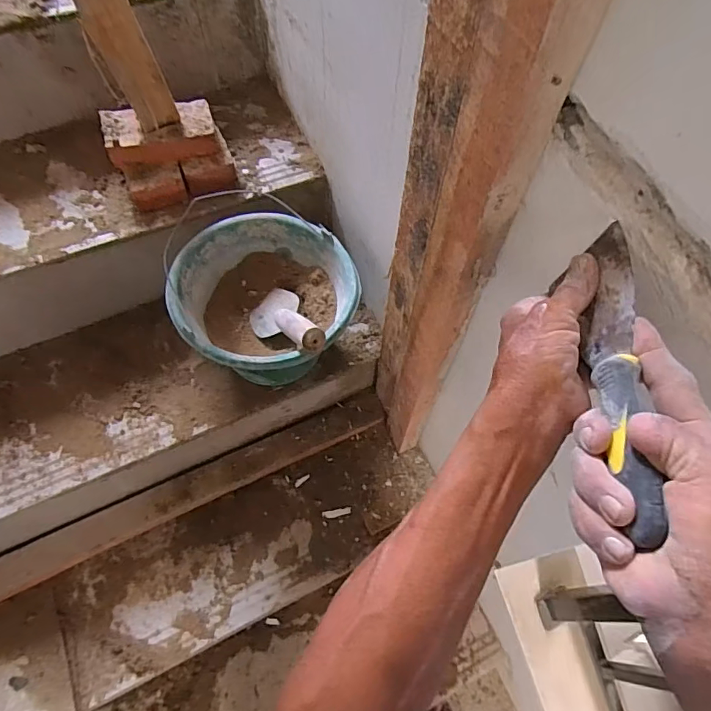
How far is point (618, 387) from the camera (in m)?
0.279
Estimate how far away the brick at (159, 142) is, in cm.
72.7
